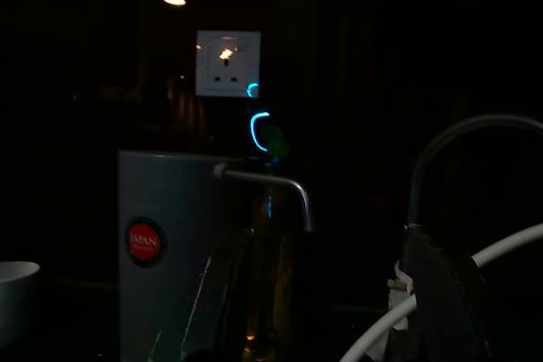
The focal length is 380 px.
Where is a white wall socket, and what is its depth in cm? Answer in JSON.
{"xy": [227, 53], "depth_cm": 48.2}
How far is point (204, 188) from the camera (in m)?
0.356
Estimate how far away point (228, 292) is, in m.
0.074
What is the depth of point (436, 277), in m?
0.084
